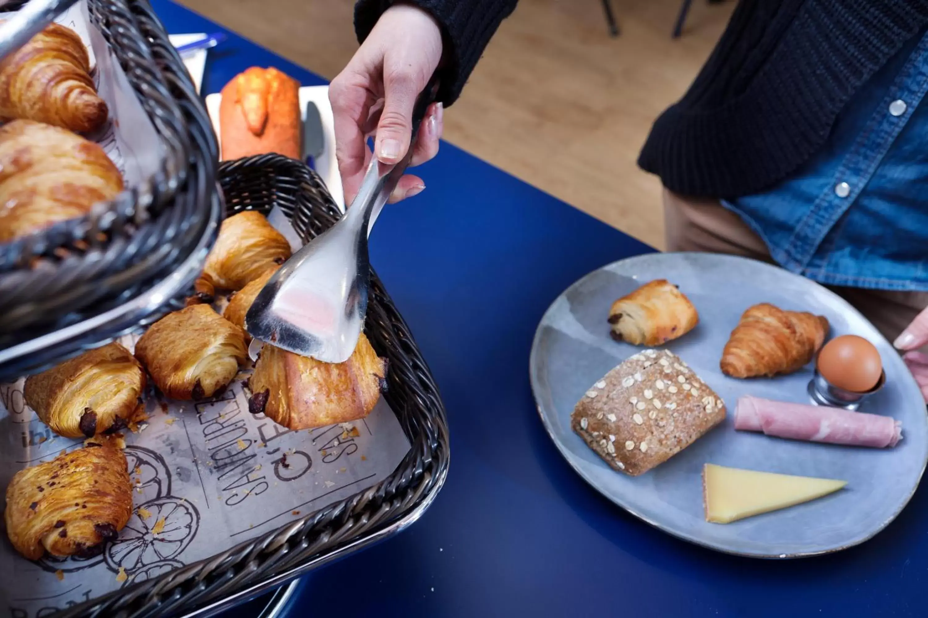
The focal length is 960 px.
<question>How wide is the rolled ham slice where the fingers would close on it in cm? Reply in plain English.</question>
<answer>Best guess: 2.2 centimeters.</answer>
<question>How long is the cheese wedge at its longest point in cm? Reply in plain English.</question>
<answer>About 8.7 centimeters.</answer>
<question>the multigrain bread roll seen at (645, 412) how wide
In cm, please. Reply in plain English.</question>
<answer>Best guess: 6.8 centimeters.</answer>
